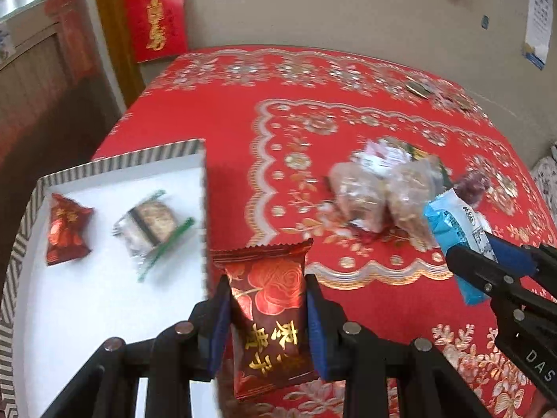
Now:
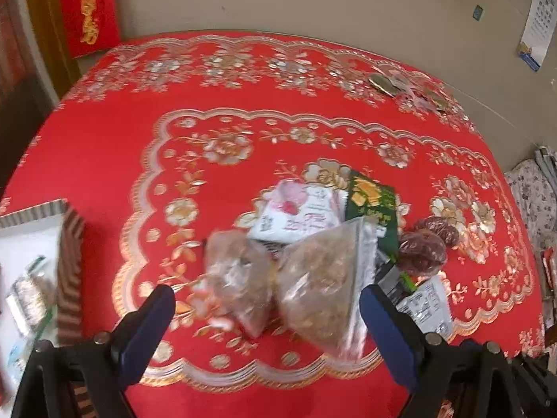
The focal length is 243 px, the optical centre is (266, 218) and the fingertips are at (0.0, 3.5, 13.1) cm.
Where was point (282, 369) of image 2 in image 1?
[391, 268]
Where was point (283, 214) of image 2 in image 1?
[377, 158]
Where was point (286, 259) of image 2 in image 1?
[390, 176]
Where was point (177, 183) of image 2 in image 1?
[288, 143]
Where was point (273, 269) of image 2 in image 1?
[383, 183]
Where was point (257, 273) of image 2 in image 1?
[374, 184]
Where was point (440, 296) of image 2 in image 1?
[485, 228]
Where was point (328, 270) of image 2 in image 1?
[418, 181]
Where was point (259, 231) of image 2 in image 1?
[364, 166]
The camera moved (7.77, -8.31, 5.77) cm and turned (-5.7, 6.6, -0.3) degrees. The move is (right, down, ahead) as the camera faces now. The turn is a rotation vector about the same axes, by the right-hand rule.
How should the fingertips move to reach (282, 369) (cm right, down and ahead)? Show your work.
In image 1: (391, 268)
Lens distortion: too large to triangulate
Estimated depth ≈ 15.0 cm
Right of the camera ≈ 1.2 cm
Down from the camera ≈ 10.8 cm
Offset = (right, down, depth) − fingertips = (1.2, 10.8, 15.0) − (0.0, 3.5, 13.1) = (1.2, 7.3, 1.9) cm
Between the fingers? no
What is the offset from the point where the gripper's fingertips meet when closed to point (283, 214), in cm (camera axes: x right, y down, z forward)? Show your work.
In image 1: (377, 158)
Lens distortion: too large to triangulate
Estimated depth ≈ 17.8 cm
Right of the camera = (x − centre x) × depth / focal length = (283 − 266) × 17.8 / 243 = 1.2 cm
Down from the camera = (y − centre y) × depth / focal length = (214 − 218) × 17.8 / 243 = -0.3 cm
Offset = (right, down, depth) − fingertips = (1.2, -0.3, 17.8) − (0.0, 3.5, 13.1) = (1.2, -3.8, 4.7) cm
Between the fingers? no
